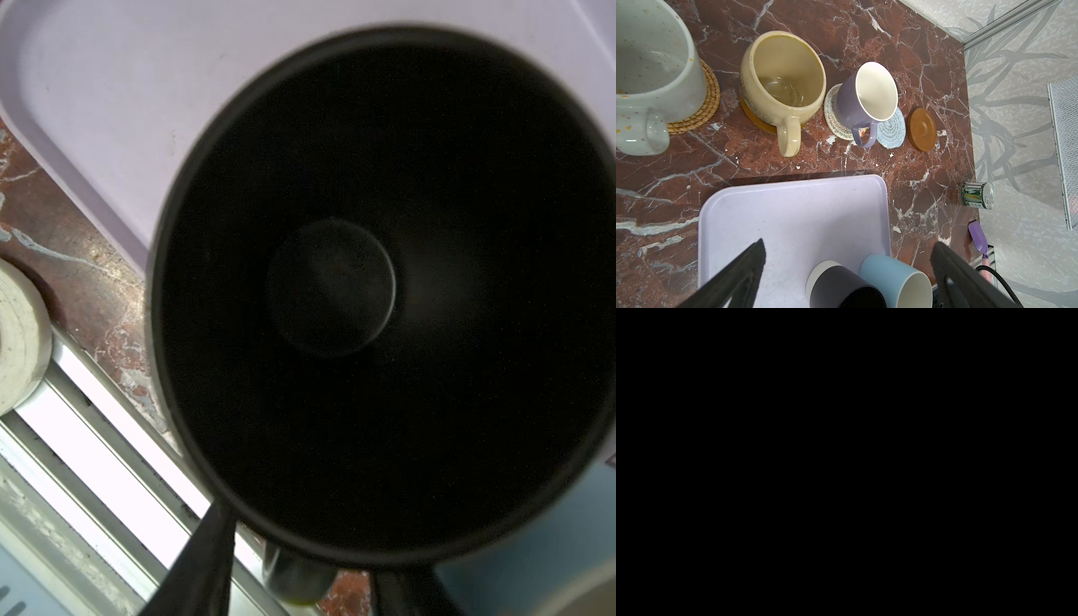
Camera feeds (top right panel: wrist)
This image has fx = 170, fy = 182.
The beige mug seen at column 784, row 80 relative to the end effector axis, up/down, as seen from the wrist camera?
Up 2.4 inches.
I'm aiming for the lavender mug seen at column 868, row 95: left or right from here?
Right.
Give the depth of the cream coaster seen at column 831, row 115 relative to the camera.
About 12.7 inches.
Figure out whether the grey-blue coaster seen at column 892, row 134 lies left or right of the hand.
Right.
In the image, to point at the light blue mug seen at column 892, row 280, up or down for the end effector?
Down.
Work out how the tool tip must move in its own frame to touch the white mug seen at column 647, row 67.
Left 8.8 inches, then up 3.2 inches, then forward 6.0 inches.
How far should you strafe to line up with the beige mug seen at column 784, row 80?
Left 3.9 inches.
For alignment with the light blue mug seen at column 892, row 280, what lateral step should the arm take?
Right 2.7 inches.
